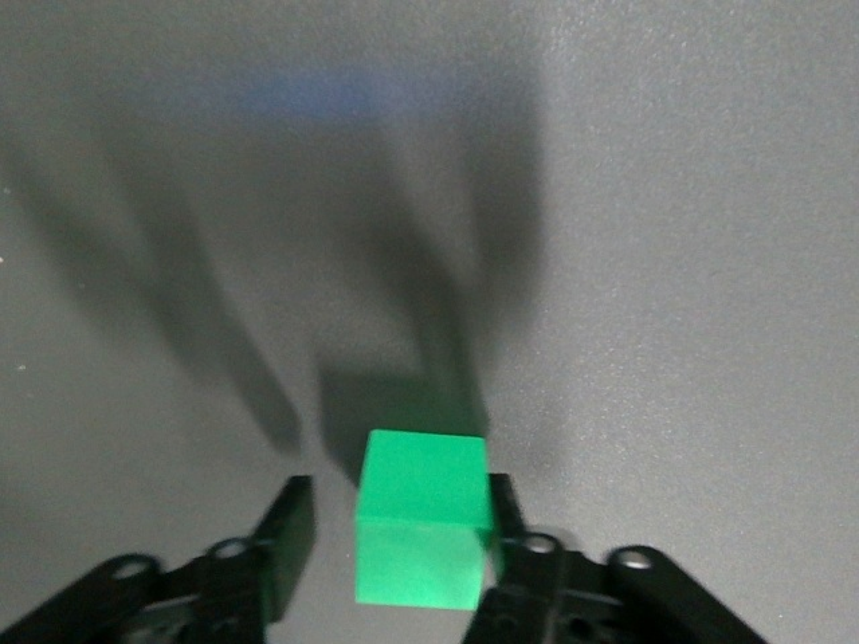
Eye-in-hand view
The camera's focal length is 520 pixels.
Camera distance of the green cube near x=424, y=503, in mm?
134 mm
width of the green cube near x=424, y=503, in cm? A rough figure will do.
3 cm
